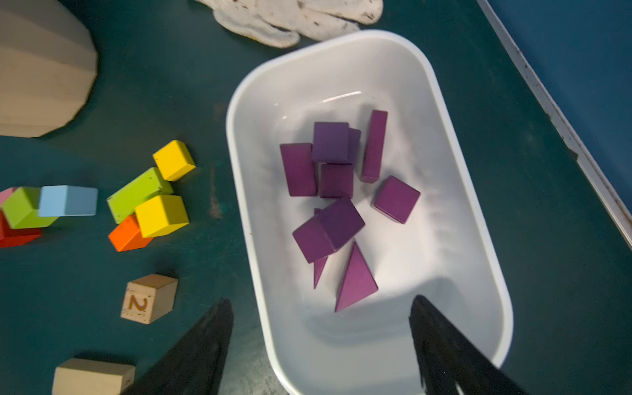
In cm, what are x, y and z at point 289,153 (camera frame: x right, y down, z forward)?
(-2.4, -2.7, 19.4)

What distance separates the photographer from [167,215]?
0.697 ft

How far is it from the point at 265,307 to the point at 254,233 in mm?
49

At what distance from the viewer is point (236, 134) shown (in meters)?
0.18

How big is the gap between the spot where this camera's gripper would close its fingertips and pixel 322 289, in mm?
125

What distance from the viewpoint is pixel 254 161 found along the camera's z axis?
7.82 inches

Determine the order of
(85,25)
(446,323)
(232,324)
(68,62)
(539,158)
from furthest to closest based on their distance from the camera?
(85,25) > (68,62) > (539,158) > (232,324) > (446,323)

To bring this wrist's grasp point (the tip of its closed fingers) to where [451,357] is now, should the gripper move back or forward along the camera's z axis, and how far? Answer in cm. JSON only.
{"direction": "back", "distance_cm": 2.5}

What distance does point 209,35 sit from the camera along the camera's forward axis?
261 millimetres

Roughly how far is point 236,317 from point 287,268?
0.07 metres

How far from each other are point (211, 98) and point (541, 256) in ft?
1.18

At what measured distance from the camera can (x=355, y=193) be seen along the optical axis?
0.22 meters

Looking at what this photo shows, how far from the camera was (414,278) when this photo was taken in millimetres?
206

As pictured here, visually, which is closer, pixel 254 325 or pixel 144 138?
pixel 254 325

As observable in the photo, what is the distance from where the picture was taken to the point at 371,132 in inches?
7.72

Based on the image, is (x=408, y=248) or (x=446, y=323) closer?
(x=446, y=323)

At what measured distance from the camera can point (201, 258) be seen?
0.762 feet

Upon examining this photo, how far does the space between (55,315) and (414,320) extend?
0.37 m

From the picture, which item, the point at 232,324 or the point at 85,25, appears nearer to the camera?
the point at 232,324

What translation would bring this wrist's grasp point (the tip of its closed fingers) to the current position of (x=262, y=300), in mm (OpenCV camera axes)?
(-39, 25, 62)

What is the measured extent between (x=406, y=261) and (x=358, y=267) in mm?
54

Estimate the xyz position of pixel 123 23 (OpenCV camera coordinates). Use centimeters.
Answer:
(-24.2, -18.8, 27.5)

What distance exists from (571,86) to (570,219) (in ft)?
0.39

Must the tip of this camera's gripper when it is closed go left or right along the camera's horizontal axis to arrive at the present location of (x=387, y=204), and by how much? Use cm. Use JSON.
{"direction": "right", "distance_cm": 6.0}

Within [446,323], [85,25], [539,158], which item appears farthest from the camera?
[85,25]

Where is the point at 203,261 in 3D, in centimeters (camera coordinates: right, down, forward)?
(-11.8, 7.4, 23.1)

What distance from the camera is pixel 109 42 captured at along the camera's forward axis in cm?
27.4
